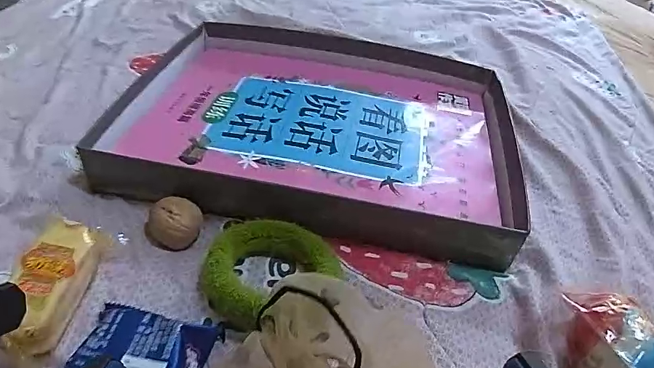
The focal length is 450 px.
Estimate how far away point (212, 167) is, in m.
0.309
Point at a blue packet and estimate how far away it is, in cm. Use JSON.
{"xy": [148, 366], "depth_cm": 17.6}
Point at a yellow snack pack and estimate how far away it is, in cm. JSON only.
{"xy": [50, 280], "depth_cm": 20.1}
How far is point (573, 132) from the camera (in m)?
0.390
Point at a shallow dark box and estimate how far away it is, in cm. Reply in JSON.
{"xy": [314, 221], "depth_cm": 27.0}
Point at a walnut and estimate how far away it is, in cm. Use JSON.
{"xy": [174, 222], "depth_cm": 25.5}
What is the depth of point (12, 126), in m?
0.323
